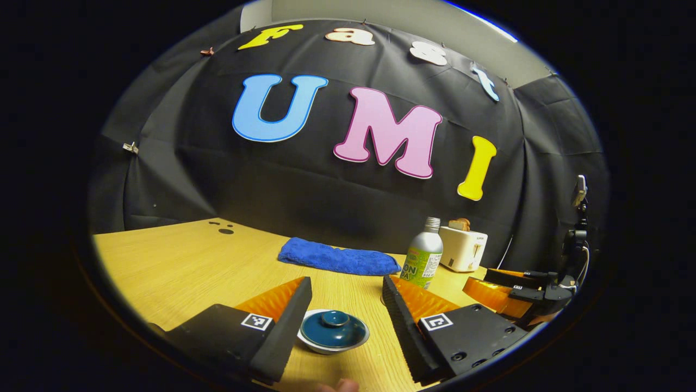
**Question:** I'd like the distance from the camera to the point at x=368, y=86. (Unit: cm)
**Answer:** Depth: 54.5 cm.

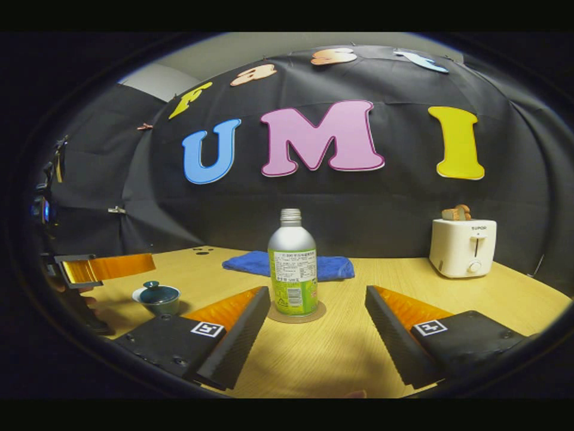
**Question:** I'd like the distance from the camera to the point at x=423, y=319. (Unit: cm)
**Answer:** Depth: 6.1 cm.

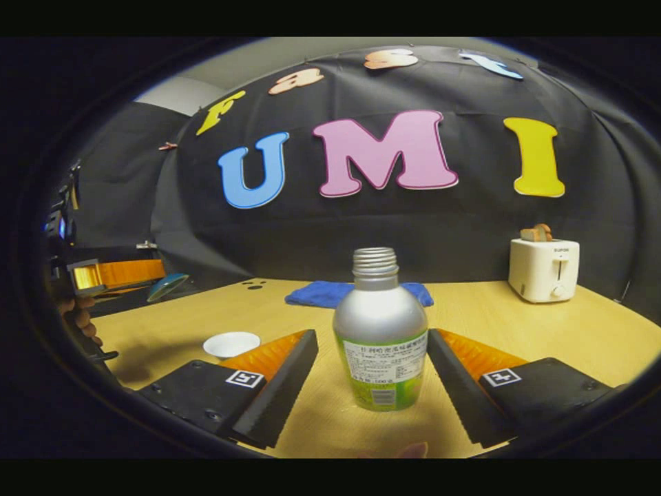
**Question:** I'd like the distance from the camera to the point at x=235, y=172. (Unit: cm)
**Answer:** Depth: 63.6 cm.

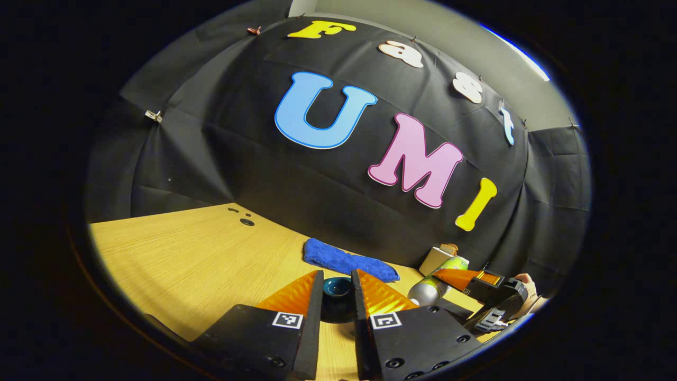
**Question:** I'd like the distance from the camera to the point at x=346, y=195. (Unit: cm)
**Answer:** Depth: 63.6 cm.

